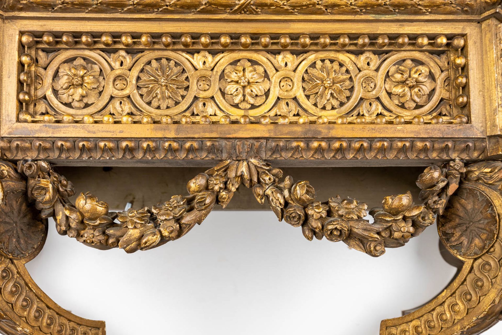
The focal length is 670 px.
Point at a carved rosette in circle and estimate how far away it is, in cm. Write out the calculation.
Pixel: (469, 223)
Edges: (465, 257), (472, 187)
Size in the image = √((472 − 465)² + (257 − 187)²) = 70 px
Physical size ≈ 7.5 cm
Distance = focal length × physical size ÷ size in the image = 670 × 7.5 ÷ 70 = 71.8 cm
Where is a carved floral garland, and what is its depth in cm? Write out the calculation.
Pixel: (222, 189)
Edges: (35, 204), (442, 207)
Size in the image = √((442 − 35)² + (207 − 204)²) = 407 px
Physical size ≈ 41.2 cm
Distance = focal length × physical size ÷ size in the image = 670 × 41.2 ÷ 407 = 67.8 cm
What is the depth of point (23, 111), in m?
0.680
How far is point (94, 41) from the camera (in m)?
0.694
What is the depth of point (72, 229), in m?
0.682
